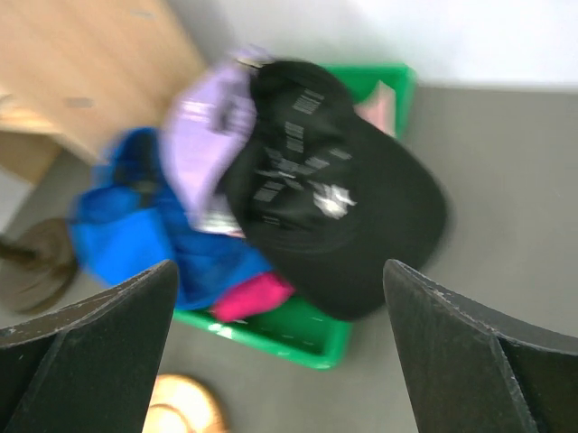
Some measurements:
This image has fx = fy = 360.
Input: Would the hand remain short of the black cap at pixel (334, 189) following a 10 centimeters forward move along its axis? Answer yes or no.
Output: Yes.
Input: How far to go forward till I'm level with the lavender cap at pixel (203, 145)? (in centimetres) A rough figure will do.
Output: 23 centimeters.
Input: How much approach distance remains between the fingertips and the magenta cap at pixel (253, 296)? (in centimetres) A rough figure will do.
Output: 9 centimeters.
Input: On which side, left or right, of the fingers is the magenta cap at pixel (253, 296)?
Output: Left.
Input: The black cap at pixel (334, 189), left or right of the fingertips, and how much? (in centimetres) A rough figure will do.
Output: Right 5 centimeters.
